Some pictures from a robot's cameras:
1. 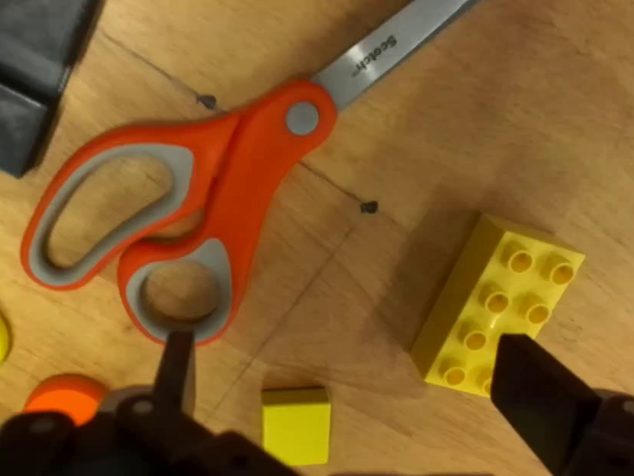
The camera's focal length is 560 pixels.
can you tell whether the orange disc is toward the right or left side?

left

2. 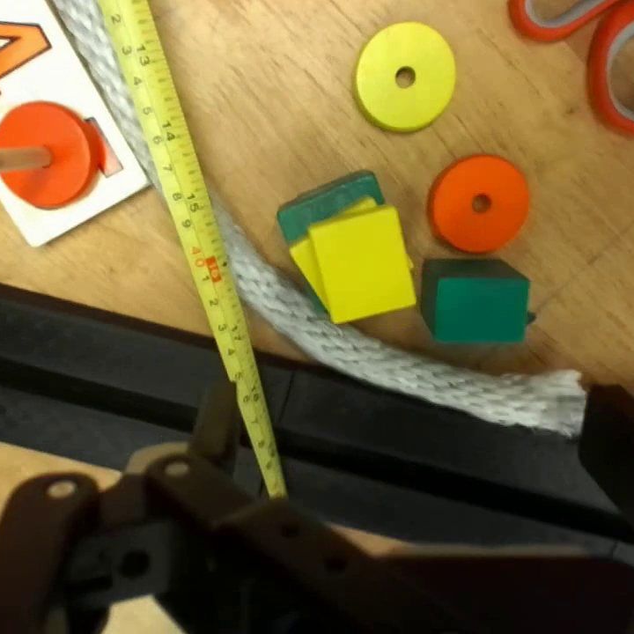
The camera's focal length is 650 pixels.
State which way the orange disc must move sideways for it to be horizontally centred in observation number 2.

left

